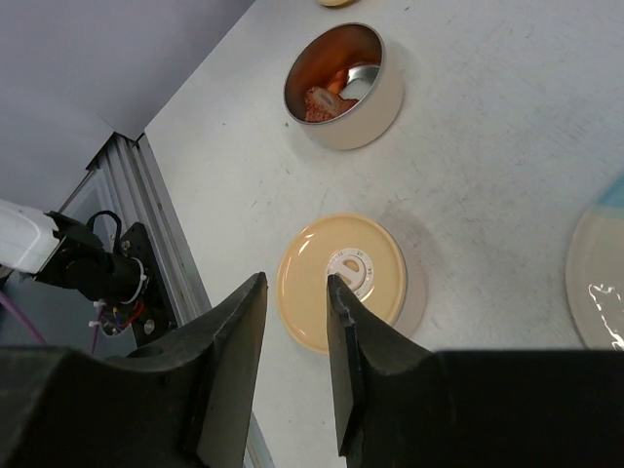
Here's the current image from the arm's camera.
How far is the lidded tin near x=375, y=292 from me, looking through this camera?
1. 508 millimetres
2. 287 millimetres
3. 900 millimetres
2
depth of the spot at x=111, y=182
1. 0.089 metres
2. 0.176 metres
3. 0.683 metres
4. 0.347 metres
3
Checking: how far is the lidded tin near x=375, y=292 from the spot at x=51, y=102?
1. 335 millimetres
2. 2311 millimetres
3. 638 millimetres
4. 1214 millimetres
3
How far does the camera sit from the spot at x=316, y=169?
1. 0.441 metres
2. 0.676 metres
1
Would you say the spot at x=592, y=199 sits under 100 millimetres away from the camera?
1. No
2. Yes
1
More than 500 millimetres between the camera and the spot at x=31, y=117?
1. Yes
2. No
1
